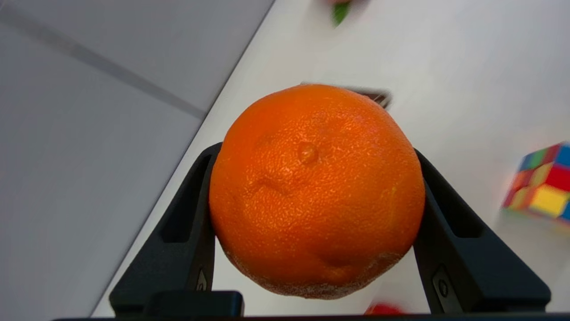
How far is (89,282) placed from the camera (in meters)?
0.36

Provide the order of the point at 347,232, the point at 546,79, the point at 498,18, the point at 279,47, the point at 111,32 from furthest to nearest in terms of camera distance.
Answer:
the point at 279,47, the point at 498,18, the point at 546,79, the point at 111,32, the point at 347,232

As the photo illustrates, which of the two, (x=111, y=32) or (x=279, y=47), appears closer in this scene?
(x=111, y=32)

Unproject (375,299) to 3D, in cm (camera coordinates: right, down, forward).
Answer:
(8.7, 13.6, 28.9)

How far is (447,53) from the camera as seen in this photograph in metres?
0.30

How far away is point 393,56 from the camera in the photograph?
32.0cm

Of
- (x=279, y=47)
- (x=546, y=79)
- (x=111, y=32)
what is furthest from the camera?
(x=279, y=47)

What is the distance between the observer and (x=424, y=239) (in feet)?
0.29

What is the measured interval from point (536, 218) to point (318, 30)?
0.989ft

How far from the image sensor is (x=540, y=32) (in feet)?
0.91

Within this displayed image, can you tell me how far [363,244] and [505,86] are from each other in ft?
0.99

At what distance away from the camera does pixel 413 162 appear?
8.1 cm

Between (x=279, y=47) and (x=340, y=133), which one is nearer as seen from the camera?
(x=340, y=133)

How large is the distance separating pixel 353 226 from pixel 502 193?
27.2 centimetres

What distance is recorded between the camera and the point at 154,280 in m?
0.07

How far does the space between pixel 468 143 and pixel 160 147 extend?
1.125 ft

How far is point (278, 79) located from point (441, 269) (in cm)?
32.0

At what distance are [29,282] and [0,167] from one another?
0.468 feet

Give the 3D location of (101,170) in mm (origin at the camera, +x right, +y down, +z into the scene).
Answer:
(-197, 7, 299)

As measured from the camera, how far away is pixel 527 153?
267 millimetres

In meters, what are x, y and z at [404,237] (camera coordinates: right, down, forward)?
(0.031, 0.020, 0.077)

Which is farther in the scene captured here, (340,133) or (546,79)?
(546,79)

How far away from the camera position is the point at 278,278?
0.07 meters
